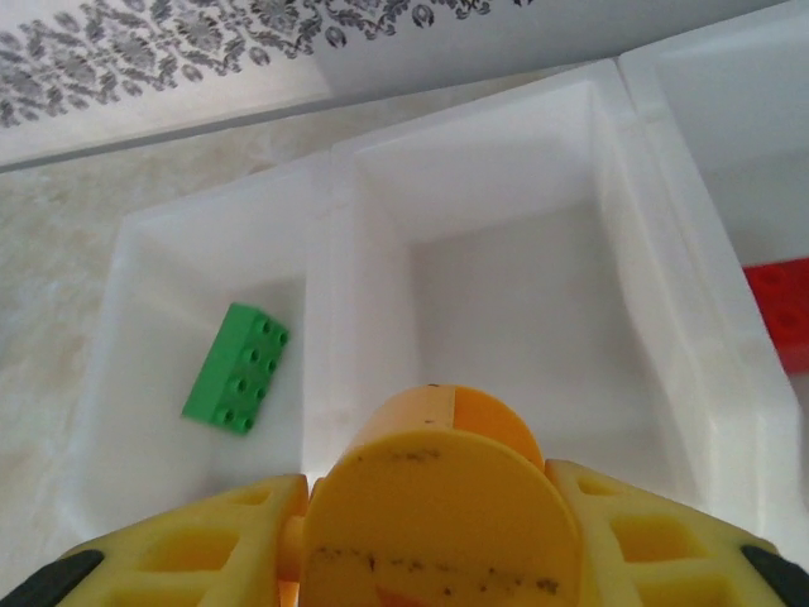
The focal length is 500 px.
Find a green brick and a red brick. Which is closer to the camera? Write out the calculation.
Green brick: pixel (237, 367), depth ≈ 24.8 cm
Red brick: pixel (784, 310), depth ≈ 16.7 cm
Depths: 16.7 < 24.8
Closer to the camera: red brick
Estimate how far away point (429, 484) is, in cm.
6.5
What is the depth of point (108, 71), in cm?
37.0
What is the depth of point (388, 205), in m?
0.240
